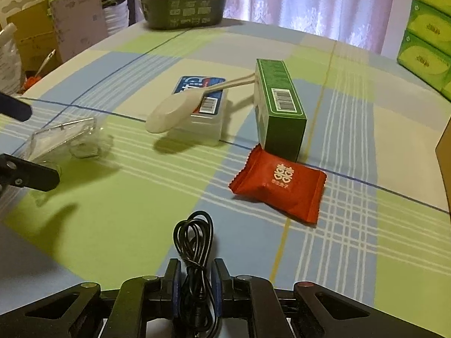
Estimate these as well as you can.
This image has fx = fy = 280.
Q: How long is the red candy packet, measured along its longest visible side? No need to be exact.
A: 0.07 m
Q: Which is nearer to us in this shot, the white spoon or the green box at pixel [281, 119]?
A: the green box
Q: What's the camera's distance to the red candy packet? No need to be exact.
A: 0.20 m
